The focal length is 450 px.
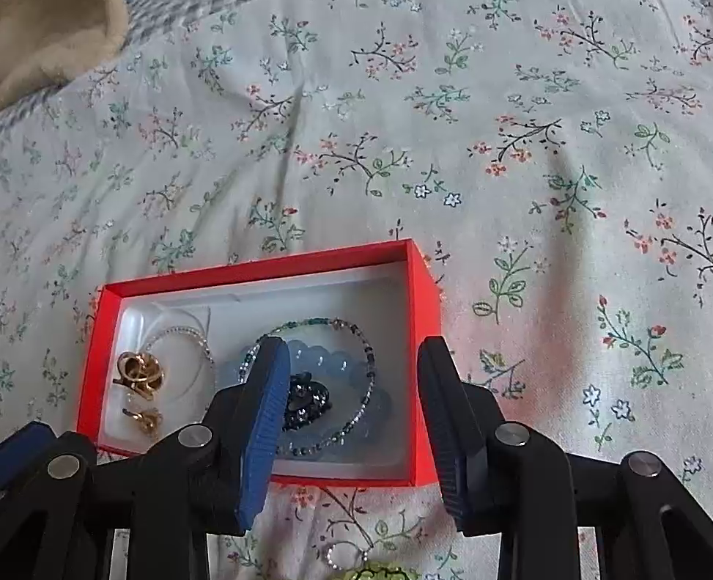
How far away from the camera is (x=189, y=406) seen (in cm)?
20.9

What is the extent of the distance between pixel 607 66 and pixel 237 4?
339mm

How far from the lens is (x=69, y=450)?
0.238 ft

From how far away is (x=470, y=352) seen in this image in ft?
0.692

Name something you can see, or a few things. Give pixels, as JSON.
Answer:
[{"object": "small silver ring", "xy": [341, 553]}]

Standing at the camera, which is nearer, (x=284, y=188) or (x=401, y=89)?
(x=284, y=188)

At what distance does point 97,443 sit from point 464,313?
0.675 feet

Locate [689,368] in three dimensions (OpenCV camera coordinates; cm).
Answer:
(15.4, 4.2, 16.6)

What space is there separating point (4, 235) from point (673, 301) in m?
0.634

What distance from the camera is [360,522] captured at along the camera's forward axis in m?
0.189

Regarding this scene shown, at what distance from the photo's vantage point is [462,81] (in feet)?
0.989

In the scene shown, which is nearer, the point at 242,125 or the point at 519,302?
the point at 519,302

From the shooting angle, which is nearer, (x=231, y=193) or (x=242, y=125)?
(x=231, y=193)

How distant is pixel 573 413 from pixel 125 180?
1.335 feet

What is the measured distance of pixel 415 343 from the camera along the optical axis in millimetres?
159

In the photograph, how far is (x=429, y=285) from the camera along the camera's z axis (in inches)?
7.80

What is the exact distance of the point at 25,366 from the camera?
1.005ft

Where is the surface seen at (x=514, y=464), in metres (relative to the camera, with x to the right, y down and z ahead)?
(0.027, 0.031, 0.072)
